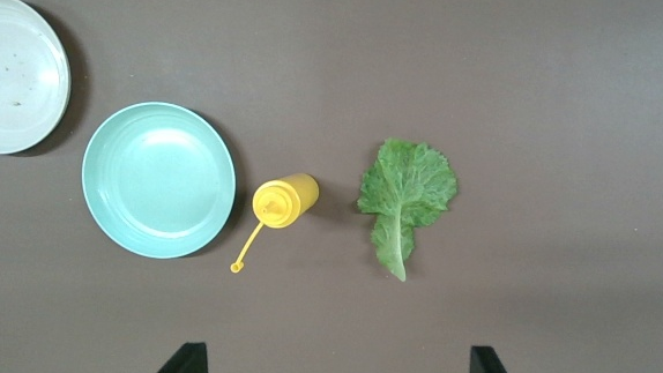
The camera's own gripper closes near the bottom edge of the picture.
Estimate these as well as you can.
Would you need to slide right to line up with the yellow squeeze bottle? Answer yes or no.
no
Can you tell me how I should move the hand, sideways, vertically and forward or back, to get to the green lettuce leaf? Roughly is fine.
2in to the right, 1in up and 16in forward
how far forward must the claw go to be level with the yellow squeeze bottle
Roughly is fine.
11in
